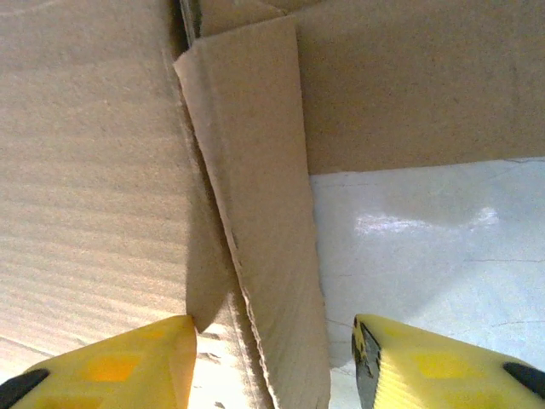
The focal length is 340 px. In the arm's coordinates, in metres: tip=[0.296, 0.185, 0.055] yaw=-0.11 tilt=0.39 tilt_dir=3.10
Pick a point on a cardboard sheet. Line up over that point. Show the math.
Cardboard sheet: at (239, 74)
Going straight down, the gripper lands at: (277, 323)
Offset right in the image ~ -0.010 m
Offset up in the image ~ 0.065 m
Image right, in the arm's axes = (cos(yaw), sin(yaw)) = (cos(-0.11), sin(-0.11)) = (0.994, -0.110)
Image up, in the arm's axes = (-sin(yaw), cos(yaw)) = (0.110, 0.994)
Move = offset right * image right + offset up * image up = -0.010 * (0.994, -0.110) + 0.065 * (0.110, 0.994) = (-0.003, 0.066) m
Target = tip + move = (0.296, 0.185) + (-0.003, 0.066) = (0.293, 0.251) m
Distance to move = sqrt((-0.003)**2 + 0.066**2) = 0.066 m
Already lined up (within 0.02 m)? 0.066 >= 0.02, so no
